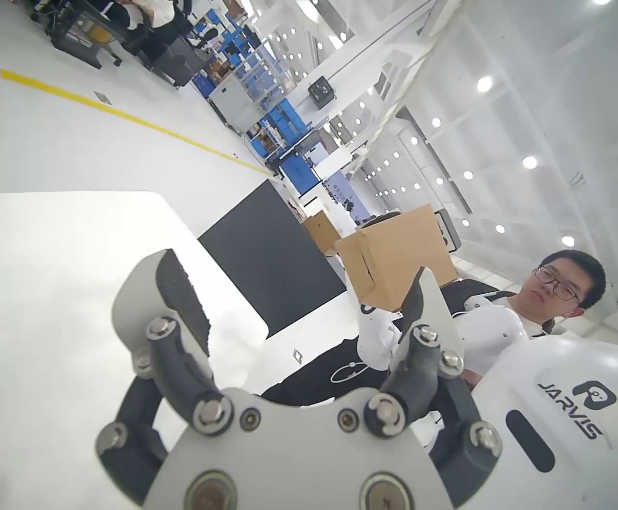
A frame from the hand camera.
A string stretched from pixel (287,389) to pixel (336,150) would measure 21.7 feet.
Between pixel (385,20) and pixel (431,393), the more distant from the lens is pixel (385,20).
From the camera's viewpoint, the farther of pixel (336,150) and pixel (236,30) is pixel (336,150).
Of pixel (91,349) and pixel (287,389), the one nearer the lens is pixel (91,349).
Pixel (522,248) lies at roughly 15.2 feet from the camera.
